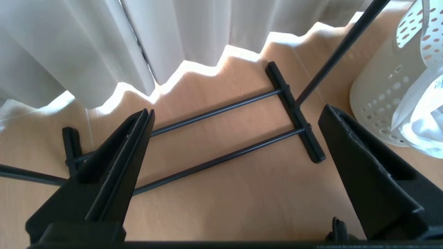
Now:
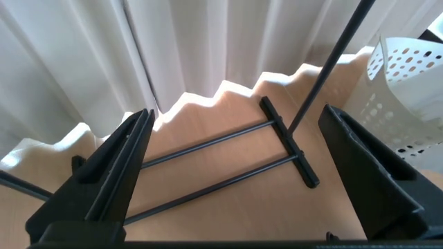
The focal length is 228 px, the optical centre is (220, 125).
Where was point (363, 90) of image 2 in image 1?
[387, 58]
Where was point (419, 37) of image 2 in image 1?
out of view
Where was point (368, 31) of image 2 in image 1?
out of view
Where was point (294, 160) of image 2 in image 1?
[300, 133]
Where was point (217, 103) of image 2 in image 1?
[219, 71]
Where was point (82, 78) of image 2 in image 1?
[61, 43]
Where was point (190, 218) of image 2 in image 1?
[190, 193]
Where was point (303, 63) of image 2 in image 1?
[317, 22]
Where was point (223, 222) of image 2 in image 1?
[224, 197]
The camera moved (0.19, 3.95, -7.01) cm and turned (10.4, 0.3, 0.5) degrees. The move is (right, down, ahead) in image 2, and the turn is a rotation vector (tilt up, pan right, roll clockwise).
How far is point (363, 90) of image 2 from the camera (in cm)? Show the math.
Match in image 1: (387, 58)
Lens distortion: small
Corrected for the turn = (387, 58) rotated by (-10.4, -0.3, -0.5) degrees = (379, 100)
Parallax in x = 379 - 363 = 16 px
Pixels from centre = 379 - 220 = 159 px
Depth = (focal length · move right - pixels from centre · move ahead) / parallax = (228 · 0.19 - 159 · (-7.01)) / 16 = (43.32 - (-1114.59)) / 16 = 1157.91 / 16 = 72.4 cm
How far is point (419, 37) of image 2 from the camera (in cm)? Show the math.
Match in image 1: out of view, so can't triangulate
Depth ≈ 119.6 cm
